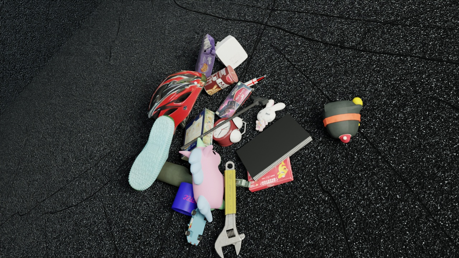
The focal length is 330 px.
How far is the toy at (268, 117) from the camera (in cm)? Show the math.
Edge pixels: (281, 102), (256, 130)
Actual span ~ 12.2 cm
Span in pixels = sqrt((281 - 256)**2 + (130 - 102)**2) = 38 px
Distance = focal length * actual span / span in pixels = 330 * 12.2 / 38 = 105.9 cm
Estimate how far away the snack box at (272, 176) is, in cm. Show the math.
Edge pixels: (248, 181), (291, 168)
Actual span ~ 13.2 cm
Span in pixels = sqrt((291 - 248)**2 + (181 - 168)**2) = 45 px
Distance = focal length * actual span / span in pixels = 330 * 13.2 / 45 = 96.8 cm
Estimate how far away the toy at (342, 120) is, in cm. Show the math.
Edge pixels: (344, 100), (344, 143)
Actual span ~ 11.6 cm
Span in pixels = 143 - 100 = 43 px
Distance = focal length * actual span / span in pixels = 330 * 11.6 / 43 = 89.0 cm
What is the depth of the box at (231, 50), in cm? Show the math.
Edge pixels: (217, 41), (237, 66)
Actual span ~ 12.7 cm
Span in pixels = sqrt((237 - 217)**2 + (66 - 41)**2) = 32 px
Distance = focal length * actual span / span in pixels = 330 * 12.7 / 32 = 131.0 cm
